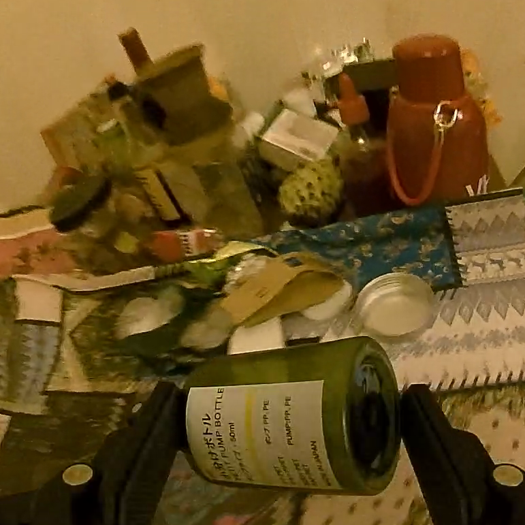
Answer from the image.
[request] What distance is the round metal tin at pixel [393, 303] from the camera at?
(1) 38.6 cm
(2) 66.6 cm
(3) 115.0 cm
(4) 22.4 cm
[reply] (1)
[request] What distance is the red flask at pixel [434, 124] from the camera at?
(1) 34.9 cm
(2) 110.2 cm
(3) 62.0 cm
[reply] (1)
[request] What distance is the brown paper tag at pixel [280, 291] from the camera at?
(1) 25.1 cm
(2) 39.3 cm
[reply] (2)
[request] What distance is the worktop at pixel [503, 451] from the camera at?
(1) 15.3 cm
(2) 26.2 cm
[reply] (2)
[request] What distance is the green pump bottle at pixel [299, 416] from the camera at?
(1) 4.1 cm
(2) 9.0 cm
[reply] (2)
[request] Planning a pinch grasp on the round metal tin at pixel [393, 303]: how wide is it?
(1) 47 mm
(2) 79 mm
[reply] (2)
